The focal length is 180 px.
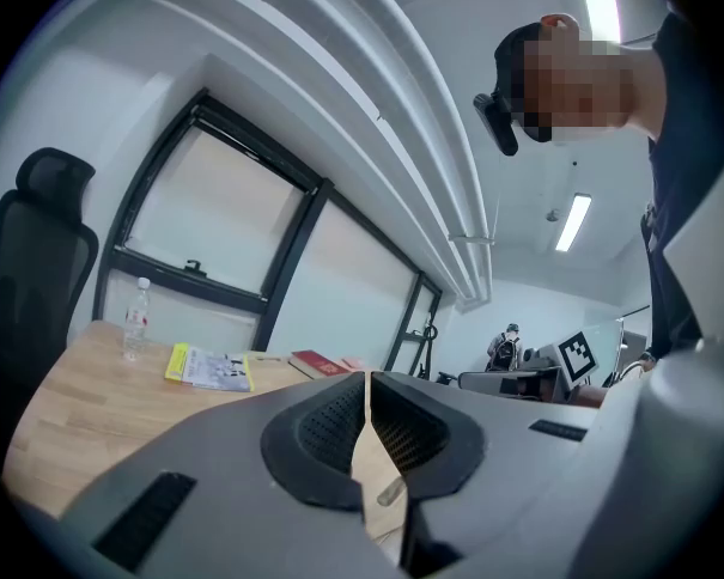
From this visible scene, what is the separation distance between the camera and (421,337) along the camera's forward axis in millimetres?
2897

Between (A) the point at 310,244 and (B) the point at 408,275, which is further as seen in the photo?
(B) the point at 408,275

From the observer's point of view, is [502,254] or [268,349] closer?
[268,349]

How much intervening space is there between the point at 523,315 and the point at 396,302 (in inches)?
113.08

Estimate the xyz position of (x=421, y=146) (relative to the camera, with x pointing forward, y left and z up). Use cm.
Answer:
(81.5, -33.1, 79.7)

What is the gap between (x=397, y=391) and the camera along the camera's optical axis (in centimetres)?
8.4

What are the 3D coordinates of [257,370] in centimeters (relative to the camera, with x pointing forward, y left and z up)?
(61.1, 40.0, -31.2)

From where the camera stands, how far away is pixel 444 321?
2937mm

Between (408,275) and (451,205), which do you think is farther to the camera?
(408,275)

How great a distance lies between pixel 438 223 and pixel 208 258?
5.697 feet

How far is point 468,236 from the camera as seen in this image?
152.1 cm

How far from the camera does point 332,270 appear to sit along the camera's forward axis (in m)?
1.406

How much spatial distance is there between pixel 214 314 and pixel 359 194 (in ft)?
3.926

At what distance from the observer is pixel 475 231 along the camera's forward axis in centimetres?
139.4

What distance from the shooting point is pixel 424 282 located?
2.520m

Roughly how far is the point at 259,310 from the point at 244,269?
0.257m

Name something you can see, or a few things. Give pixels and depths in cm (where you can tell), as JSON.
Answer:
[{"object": "water bottle", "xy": [134, 318]}, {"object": "yellow booklet", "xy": [208, 369], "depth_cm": 44.7}]

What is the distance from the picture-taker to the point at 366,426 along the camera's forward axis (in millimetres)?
526
